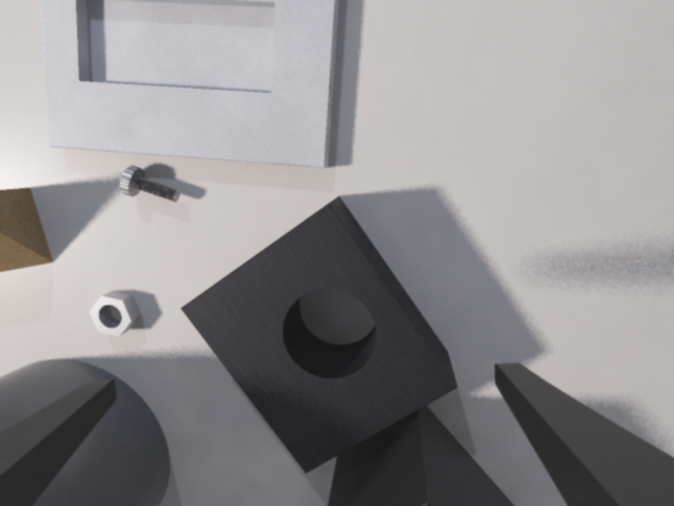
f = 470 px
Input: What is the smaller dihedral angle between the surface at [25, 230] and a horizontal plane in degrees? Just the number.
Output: 90
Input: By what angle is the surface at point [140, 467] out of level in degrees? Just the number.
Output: 86
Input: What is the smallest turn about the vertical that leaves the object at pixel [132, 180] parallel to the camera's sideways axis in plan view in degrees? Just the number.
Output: 18
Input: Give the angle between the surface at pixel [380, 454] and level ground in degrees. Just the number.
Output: 90
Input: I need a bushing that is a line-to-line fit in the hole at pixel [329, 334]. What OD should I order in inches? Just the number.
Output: 1.3
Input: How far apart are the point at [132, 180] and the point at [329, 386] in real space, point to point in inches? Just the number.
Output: 4.2
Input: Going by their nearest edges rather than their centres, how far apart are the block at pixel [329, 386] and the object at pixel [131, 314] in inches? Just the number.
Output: 1.4
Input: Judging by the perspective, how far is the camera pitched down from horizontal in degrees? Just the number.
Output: 77
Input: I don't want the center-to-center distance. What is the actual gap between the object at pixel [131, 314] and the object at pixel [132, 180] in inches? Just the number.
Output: 1.7
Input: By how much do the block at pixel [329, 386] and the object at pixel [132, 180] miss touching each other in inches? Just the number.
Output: 1.4
